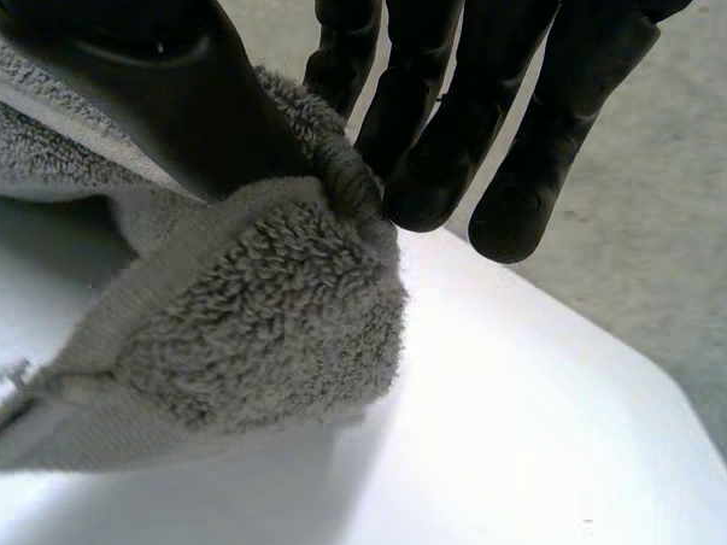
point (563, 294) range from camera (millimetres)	663
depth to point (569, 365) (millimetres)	491
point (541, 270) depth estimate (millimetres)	662
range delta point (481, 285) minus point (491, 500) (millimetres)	300
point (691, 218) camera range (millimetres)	587
